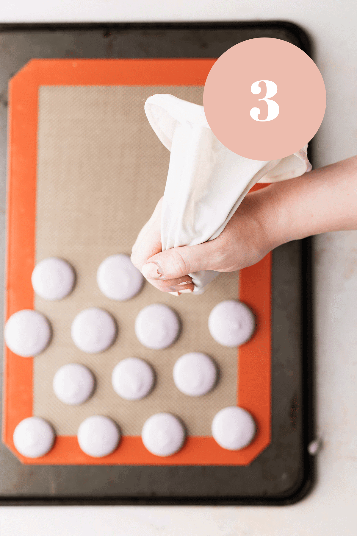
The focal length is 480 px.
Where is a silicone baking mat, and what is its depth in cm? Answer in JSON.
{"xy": [93, 223], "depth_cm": 52.0}
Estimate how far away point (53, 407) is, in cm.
52.0
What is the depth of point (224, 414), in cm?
51.4
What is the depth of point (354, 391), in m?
0.540
